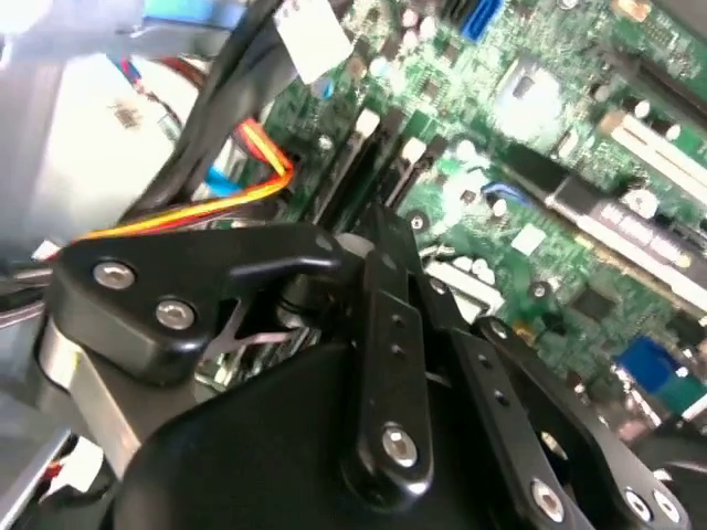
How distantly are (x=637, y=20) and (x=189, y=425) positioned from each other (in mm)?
203

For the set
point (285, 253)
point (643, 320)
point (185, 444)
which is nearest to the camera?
point (185, 444)

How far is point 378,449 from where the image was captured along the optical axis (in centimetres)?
6.3

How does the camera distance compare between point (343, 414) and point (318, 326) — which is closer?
point (343, 414)

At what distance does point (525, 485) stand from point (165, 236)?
80mm

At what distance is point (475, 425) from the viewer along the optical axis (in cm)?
8.0

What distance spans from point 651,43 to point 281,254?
0.568 ft

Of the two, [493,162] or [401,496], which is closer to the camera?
[401,496]

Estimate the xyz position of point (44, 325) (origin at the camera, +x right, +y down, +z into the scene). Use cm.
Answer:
(-5.4, 1.1, 7.6)

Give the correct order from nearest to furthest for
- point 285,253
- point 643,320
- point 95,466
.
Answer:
1. point 285,253
2. point 95,466
3. point 643,320

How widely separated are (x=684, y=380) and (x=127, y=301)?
10.03 inches

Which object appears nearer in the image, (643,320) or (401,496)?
(401,496)

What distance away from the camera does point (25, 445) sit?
0.515 ft

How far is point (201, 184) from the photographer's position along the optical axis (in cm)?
15.7

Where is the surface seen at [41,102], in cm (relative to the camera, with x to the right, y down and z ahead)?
(-14.0, -7.2, 19.5)

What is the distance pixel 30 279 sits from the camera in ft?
0.485

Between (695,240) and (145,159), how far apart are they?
261 mm

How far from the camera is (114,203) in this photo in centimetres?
21.6

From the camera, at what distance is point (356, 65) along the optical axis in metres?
0.174

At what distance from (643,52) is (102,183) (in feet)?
0.797

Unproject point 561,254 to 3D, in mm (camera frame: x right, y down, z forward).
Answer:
(103, -3, 214)

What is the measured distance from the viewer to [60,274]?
7.0cm

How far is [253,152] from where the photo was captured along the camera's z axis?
0.492 feet
